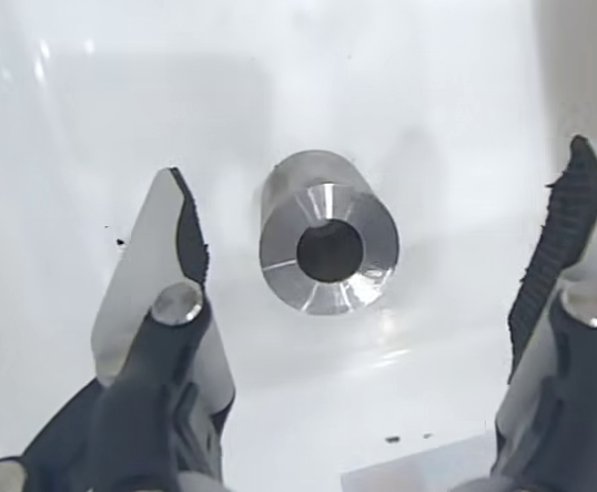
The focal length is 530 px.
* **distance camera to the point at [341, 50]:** 17 centimeters.
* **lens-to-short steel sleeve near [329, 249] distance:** 14 centimeters.
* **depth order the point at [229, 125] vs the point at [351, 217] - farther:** The point at [229, 125].
